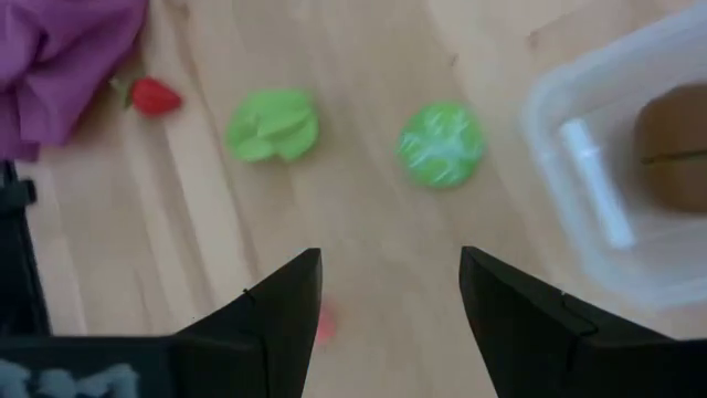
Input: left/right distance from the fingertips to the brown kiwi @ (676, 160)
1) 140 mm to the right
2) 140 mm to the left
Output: 1
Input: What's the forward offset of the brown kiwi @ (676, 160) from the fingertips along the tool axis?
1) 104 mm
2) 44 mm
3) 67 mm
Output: 3
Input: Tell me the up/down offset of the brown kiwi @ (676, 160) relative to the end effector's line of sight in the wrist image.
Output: 15 mm up.
